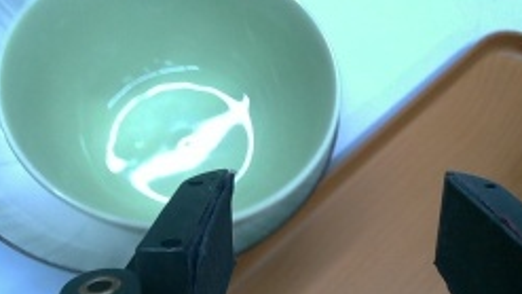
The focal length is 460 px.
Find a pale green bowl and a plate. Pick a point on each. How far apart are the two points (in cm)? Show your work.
Pale green bowl: at (168, 77), depth ≈ 23.7 cm
Plate: at (34, 221), depth ≈ 19.6 cm
Difference in the image plane ≈ 8.5 cm
Depth difference = 23.7 - 19.6 = 4.1 cm
Distance = √(difference in the image plane² + depth difference²) = √(8.5² + 4.1²) = 9.4 cm
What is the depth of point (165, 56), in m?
0.226
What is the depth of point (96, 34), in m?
0.198
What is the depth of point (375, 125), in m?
0.259
